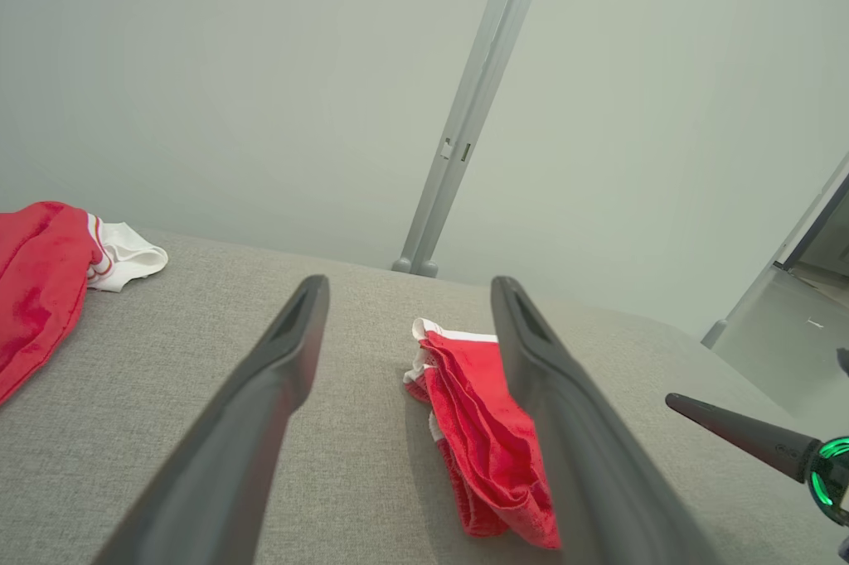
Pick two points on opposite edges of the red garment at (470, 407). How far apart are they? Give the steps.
True size ≈ 15.0 cm
Opposite edges: (437, 326), (524, 538)
Size in pixels = √((524 − 437)² + (538 − 326)²) = 229 px
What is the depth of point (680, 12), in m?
0.719
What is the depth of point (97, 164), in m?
0.664
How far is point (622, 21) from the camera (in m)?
0.712
